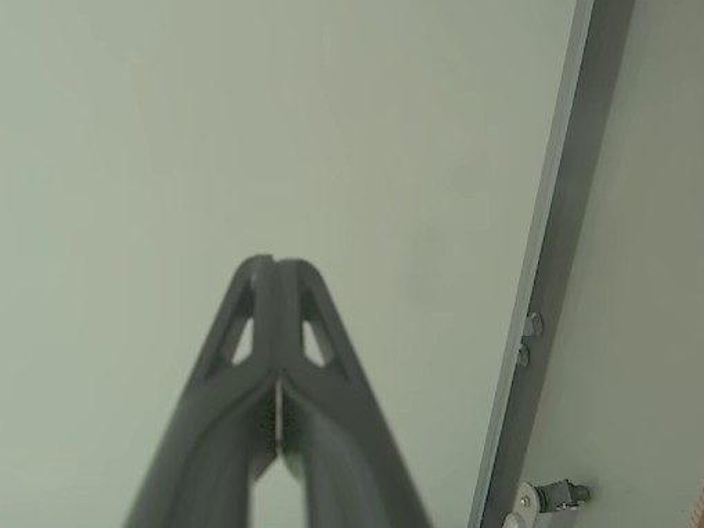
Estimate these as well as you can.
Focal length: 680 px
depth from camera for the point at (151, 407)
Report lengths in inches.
35.0 inches.
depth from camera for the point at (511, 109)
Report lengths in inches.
31.5 inches.
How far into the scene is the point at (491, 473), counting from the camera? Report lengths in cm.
112.7 centimeters.
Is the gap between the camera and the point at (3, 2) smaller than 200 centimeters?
Yes.
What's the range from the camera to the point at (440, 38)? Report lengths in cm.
74.5 centimeters.
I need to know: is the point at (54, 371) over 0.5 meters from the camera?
Yes.
